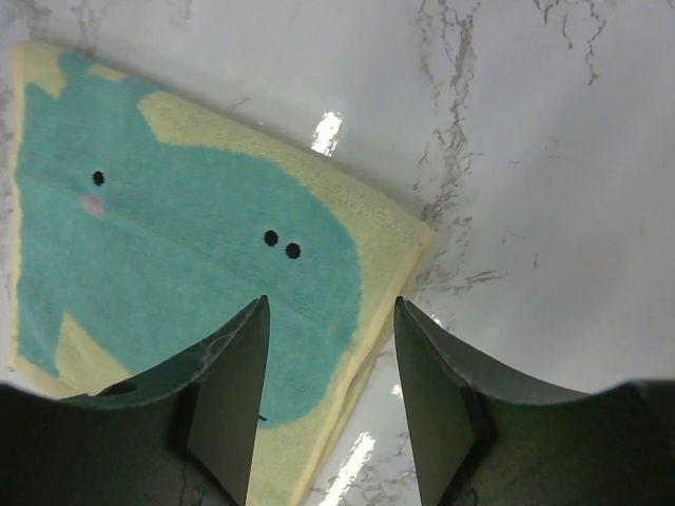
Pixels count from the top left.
The range from the camera to the point at <216, 287> is 238 mm.
Comparing how far the point at <535, 22> and the point at <402, 477> are from the camera, the nearer is the point at <535, 22>.
From the viewpoint of this photo, the point at <647, 324> is 177 mm away.
The z-distance from the camera to the point at <501, 242> is 188 mm.
The point at <335, 228> is at a depth of 205 mm.
From where the picture was taken, the point at <313, 330> is about 226 mm away.
Straight-line distance, the point at <535, 22> to the point at <647, 324>: 135 mm.
